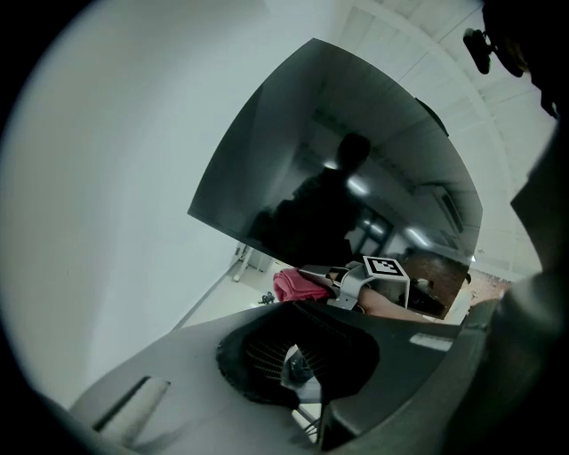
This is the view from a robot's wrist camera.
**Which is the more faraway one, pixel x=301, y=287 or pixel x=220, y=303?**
pixel x=220, y=303

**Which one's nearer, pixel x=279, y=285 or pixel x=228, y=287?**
pixel x=279, y=285

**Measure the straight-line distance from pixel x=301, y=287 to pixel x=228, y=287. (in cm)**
151.1

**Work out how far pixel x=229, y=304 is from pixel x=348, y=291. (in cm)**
143.2

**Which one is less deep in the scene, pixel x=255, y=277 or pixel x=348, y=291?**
pixel x=348, y=291

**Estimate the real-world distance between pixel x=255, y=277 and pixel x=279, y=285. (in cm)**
190.2

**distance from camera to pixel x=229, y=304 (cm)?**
123.6

